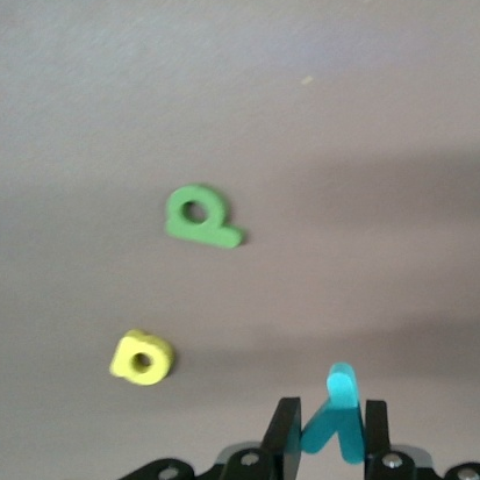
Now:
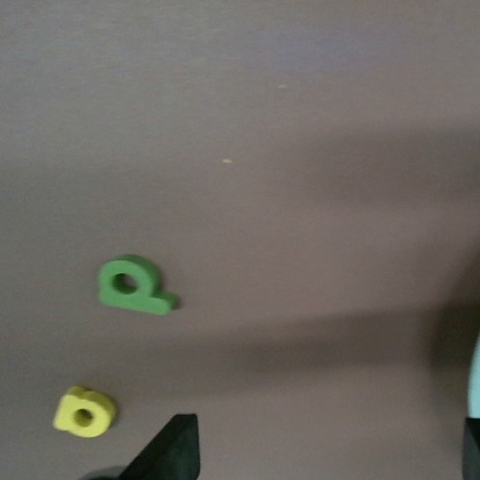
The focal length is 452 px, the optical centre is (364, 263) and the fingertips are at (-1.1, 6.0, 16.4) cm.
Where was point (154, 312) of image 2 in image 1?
[222, 246]
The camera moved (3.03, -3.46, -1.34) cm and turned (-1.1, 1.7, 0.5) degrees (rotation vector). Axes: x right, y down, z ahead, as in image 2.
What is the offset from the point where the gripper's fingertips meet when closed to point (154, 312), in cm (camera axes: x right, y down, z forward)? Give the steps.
In image 1: (222, 246)
Lens distortion: small
Corrected for the turn = (222, 246) rotated by (1.1, -1.7, -0.5) degrees = (207, 238)
Shift in y = 238 - 312 = -74 px
Pixels from centre = 238 - 263 = -25 px
Depth = (focal length * move down - pixels from centre * move ahead) / shift = (452 * (-3.46) - (-25) * (-1.34)) / (-74) = (-1563.92 - 33.5) / (-74) = -1597.42 / (-74) = 21.6 cm
Right of the camera = (x - centre x) * depth / focal length = (154 - 364) * 21.6 / 452 = -10.0 cm
Down from the camera = (y - centre y) * depth / focal length = (312 - 263) * 21.6 / 452 = 2.3 cm
Offset = (right, down, depth) - fingertips = (-10.0, 2.3, 21.6) - (-1.1, 6.0, 16.4) = (-8.9, -3.7, 5.2) cm
If I closed now, would that point be between the fingertips? no
